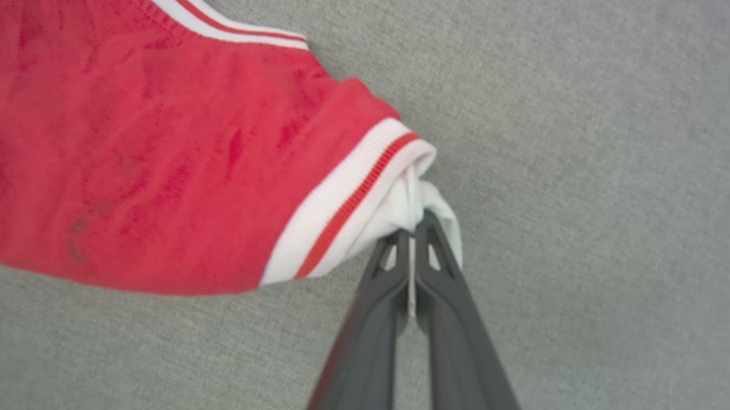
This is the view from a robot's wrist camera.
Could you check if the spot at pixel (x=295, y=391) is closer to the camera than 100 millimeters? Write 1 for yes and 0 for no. 0
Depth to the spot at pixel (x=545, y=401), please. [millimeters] Its depth is about 174 millimeters.
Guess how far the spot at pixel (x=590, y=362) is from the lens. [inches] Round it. The spot at pixel (x=590, y=362) sits about 7 inches away.
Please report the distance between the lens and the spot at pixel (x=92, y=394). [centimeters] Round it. That's 18 centimeters.
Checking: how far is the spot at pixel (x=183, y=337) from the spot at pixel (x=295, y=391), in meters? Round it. Straight line: 0.06 meters.
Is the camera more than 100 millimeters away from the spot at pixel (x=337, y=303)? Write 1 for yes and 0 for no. 1
